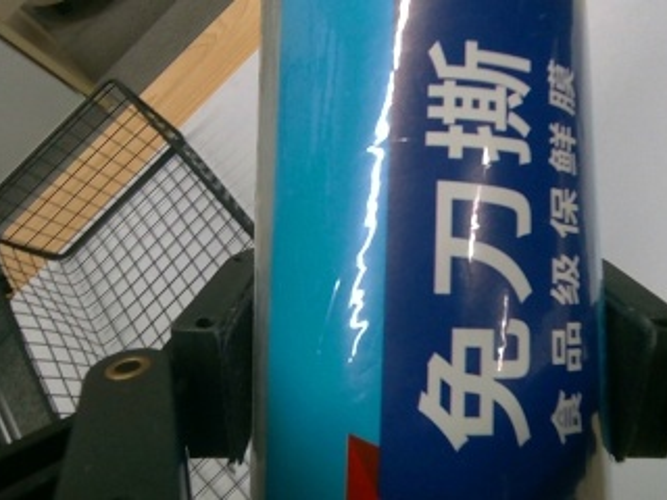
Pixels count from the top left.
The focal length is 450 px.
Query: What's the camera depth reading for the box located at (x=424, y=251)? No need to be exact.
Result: about 6 centimetres
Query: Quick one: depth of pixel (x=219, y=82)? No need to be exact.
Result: about 40 centimetres
